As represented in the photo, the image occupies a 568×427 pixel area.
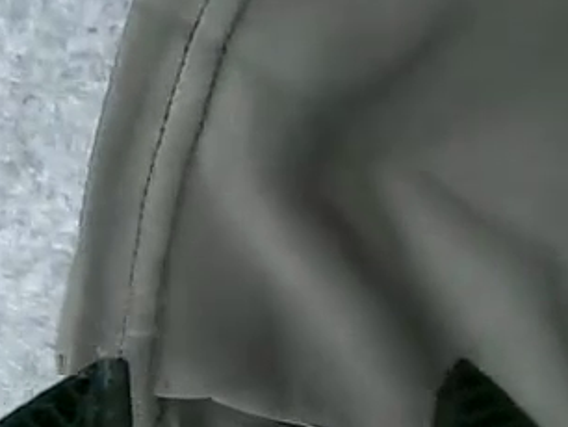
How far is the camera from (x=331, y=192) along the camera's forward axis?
6.83 inches

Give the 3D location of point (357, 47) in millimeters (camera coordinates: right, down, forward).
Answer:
(13, -30, 157)

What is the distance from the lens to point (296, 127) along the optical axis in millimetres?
162

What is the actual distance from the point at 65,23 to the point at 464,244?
0.094m

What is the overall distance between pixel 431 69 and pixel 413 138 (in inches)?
0.57

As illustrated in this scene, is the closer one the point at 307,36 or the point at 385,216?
the point at 307,36

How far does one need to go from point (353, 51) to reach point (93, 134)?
53 millimetres

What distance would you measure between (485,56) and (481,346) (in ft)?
0.222

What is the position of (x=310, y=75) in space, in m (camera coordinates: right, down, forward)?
(0.005, -0.025, 0.158)

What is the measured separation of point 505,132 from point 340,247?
39mm

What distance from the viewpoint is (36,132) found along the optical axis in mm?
166

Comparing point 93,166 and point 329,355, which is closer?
point 93,166

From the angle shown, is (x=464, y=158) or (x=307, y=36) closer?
(x=307, y=36)

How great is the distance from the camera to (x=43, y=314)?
0.193 metres

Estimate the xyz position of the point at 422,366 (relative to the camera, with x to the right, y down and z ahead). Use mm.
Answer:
(31, 34, 195)

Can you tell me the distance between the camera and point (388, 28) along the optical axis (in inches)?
6.18

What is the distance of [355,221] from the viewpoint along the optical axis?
0.585 feet

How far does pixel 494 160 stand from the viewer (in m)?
0.177

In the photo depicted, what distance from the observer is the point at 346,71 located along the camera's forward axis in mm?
160

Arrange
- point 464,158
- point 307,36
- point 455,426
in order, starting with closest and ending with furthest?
point 455,426 < point 307,36 < point 464,158

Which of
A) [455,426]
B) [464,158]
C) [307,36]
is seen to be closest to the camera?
[455,426]

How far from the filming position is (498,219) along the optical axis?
0.185 m
